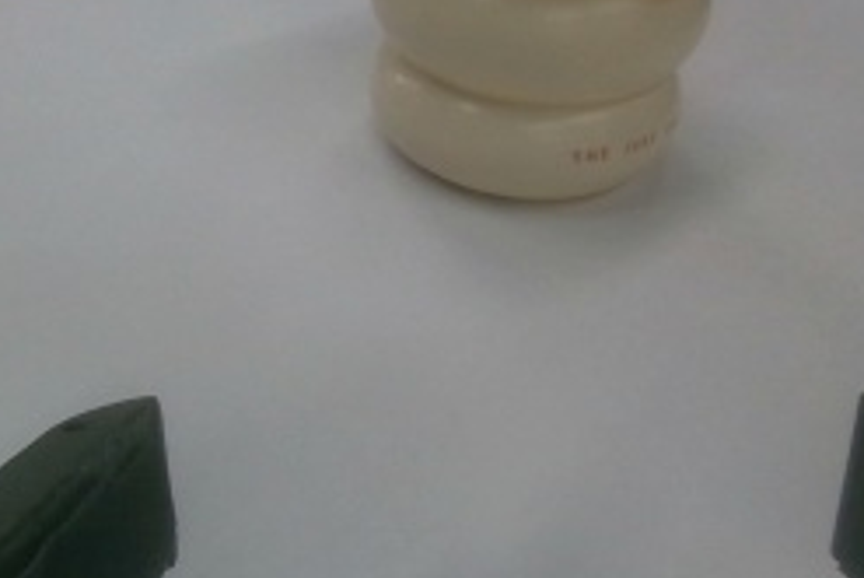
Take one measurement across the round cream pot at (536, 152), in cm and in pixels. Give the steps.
Actual size ~ 9.2 cm
Opposite edges: (375, 114), (663, 146)
Size in pixels = sqrt((663 - 375)**2 + (146 - 114)**2) = 290 px
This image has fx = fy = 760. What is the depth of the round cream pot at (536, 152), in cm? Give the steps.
Distance from the camera = focal length * actual size / size in pixels = 760 * 9.2 / 290 = 24.1 cm
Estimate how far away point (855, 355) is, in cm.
20.6
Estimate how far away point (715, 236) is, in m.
0.24
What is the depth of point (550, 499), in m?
0.17
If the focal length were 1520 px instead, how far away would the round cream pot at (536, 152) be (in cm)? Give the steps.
Distance from the camera = focal length * actual size / size in pixels = 1520 * 9.2 / 290 = 48.2 cm
